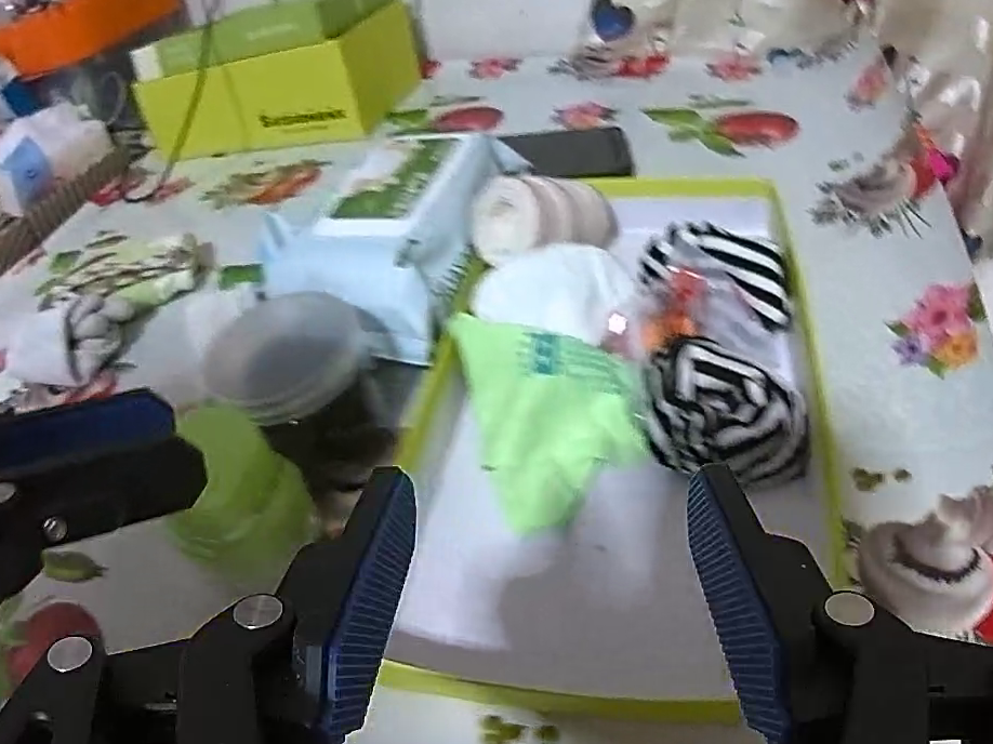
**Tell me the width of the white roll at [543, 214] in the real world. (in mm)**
35 mm.

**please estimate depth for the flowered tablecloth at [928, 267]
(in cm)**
30.5 cm.

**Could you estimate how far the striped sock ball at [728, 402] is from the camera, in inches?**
9.7 in.

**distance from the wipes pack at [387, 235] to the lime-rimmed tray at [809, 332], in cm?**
19.5 cm.

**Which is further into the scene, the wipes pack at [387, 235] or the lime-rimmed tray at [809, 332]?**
The wipes pack.

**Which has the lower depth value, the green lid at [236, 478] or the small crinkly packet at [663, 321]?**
The green lid.

